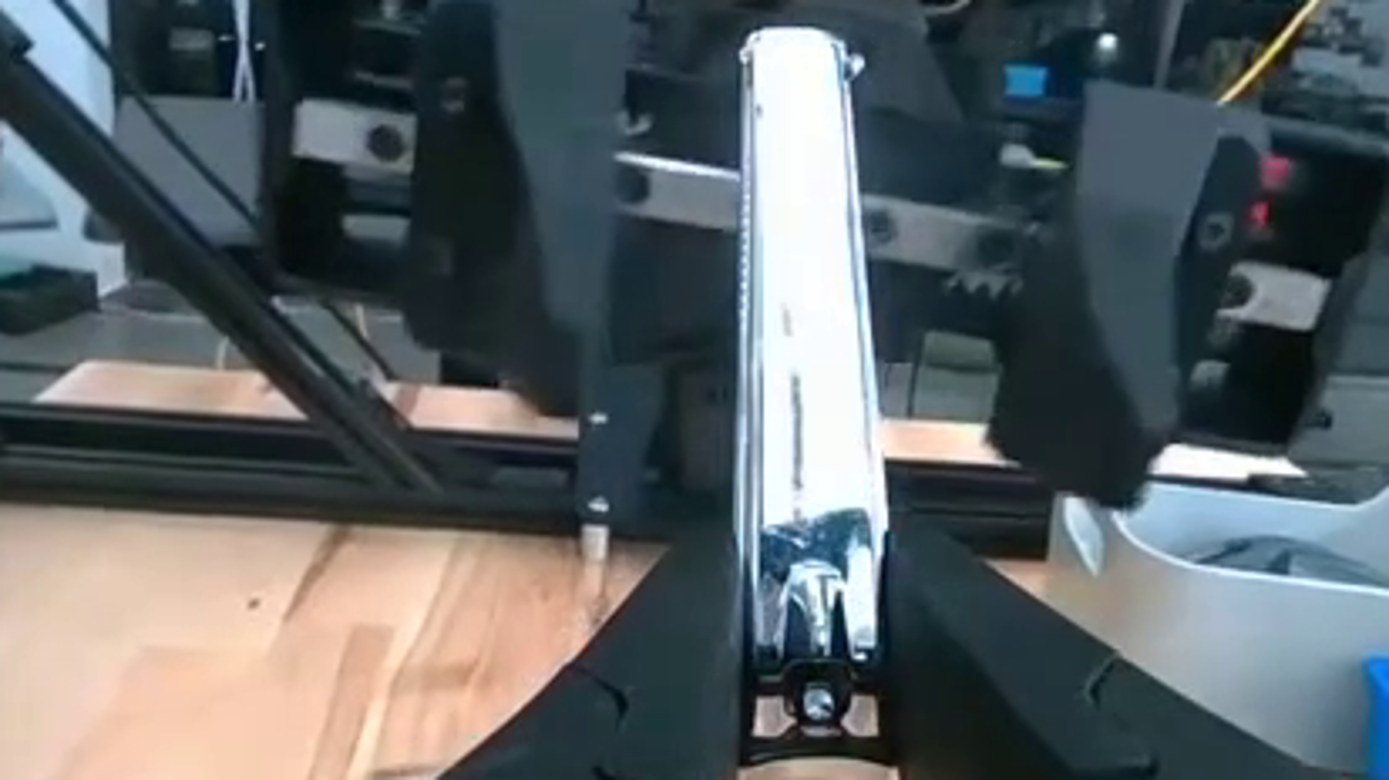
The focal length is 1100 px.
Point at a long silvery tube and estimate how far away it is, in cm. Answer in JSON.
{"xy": [805, 347], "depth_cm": 10.5}
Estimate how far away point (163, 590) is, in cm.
43.4
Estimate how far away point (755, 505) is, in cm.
9.7
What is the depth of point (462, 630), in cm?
43.3
